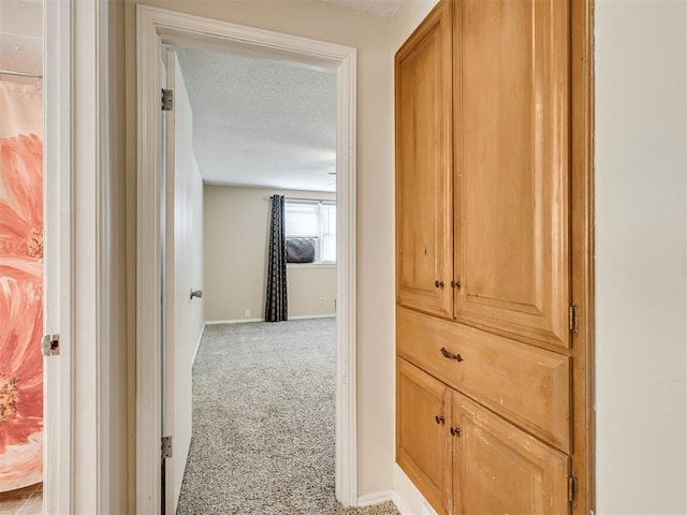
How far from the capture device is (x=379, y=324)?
1.69 m

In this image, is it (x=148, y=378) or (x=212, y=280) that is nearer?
(x=148, y=378)

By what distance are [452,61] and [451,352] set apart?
108cm

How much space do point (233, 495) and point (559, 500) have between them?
1520mm

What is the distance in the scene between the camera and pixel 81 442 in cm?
96

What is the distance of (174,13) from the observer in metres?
1.36

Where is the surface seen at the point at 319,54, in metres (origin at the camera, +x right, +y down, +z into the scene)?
(-0.11, -0.95, 1.57)

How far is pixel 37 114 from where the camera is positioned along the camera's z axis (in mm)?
909

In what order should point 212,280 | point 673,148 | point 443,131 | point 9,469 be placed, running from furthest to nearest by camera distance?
point 212,280 > point 443,131 > point 9,469 > point 673,148

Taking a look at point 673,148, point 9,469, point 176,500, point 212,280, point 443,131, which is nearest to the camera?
point 673,148

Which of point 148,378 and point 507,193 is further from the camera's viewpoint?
point 148,378

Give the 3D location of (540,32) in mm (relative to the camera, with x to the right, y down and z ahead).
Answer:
(518, -591, 877)

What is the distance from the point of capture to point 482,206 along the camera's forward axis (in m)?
1.09

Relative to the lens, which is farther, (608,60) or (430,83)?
(430,83)

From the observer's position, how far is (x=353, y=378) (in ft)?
5.32

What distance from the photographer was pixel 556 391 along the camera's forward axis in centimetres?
84

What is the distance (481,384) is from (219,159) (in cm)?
422

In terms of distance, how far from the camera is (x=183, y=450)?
1.72m

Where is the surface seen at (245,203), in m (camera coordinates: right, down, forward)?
(-1.81, -1.00, 6.14)

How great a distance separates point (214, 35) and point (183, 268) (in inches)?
44.4

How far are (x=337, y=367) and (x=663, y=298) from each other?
1306 mm

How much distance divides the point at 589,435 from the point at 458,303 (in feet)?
1.71

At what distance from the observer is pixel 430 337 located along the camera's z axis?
1.38m
